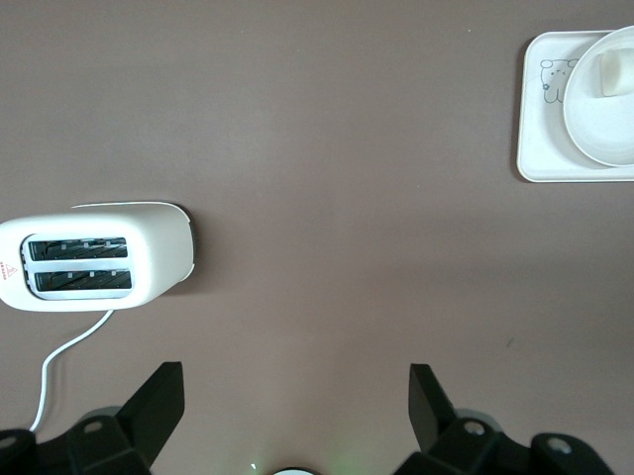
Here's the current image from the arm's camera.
- farthest of the spot at column 188, row 419 and the spot at column 514, row 71: The spot at column 188, row 419
- camera distance difference the spot at column 207, row 348 vs the spot at column 215, row 30: 9.4 centimetres
- camera range to the spot at column 92, row 204: 63.0 centimetres
- straight-line distance the spot at column 170, row 120 to the spot at column 598, row 21: 66.7 centimetres
- true distance the spot at column 92, row 204 to the spot at column 188, row 419: 41.7 centimetres
- 3D dist the spot at column 207, row 348 to the spot at column 514, row 71: 67.6 centimetres
